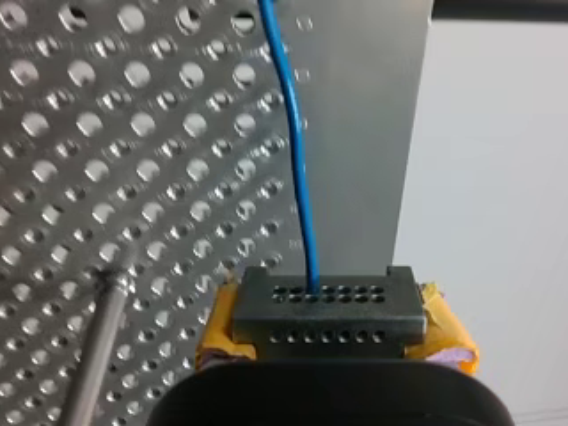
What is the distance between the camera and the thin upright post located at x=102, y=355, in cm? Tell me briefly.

I'd estimate 21.0 centimeters.

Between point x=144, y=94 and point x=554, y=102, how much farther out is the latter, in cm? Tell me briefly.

72.1 centimeters.

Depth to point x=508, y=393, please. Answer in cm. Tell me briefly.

Looks like 129.1 centimeters.

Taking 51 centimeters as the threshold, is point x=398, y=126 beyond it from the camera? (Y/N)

N

